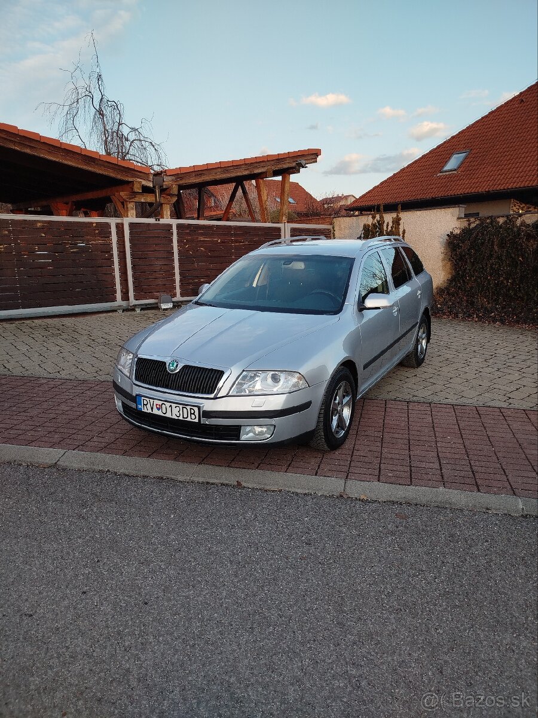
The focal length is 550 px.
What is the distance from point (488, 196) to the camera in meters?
20.4

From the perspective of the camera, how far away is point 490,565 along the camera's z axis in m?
2.95

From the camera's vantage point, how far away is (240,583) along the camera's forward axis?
2.83 meters

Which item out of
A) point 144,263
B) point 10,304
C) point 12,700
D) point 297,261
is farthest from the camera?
point 144,263

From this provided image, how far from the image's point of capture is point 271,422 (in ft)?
12.8

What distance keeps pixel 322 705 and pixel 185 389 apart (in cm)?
232

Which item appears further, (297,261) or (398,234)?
(398,234)

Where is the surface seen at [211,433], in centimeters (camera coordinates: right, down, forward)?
(-41, 53, 393)

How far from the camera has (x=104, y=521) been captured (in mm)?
3473

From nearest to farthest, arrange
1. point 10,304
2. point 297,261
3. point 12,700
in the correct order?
point 12,700
point 297,261
point 10,304

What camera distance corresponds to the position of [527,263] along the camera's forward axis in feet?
36.1

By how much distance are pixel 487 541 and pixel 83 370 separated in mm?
5661

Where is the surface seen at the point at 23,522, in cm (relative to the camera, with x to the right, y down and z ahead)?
(-156, 103, 347)

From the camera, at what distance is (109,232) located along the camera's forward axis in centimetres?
1178

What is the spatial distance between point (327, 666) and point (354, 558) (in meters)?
0.81

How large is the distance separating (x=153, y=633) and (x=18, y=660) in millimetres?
567

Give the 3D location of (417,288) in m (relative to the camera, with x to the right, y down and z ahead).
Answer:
(1.85, -0.87, 6.81)

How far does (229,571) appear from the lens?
2.94m

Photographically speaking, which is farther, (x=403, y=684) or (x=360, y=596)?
(x=360, y=596)

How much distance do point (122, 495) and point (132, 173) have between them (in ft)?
33.7

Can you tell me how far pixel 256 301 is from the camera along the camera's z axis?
5191mm

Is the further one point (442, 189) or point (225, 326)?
point (442, 189)

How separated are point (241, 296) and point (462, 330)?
20.8 feet
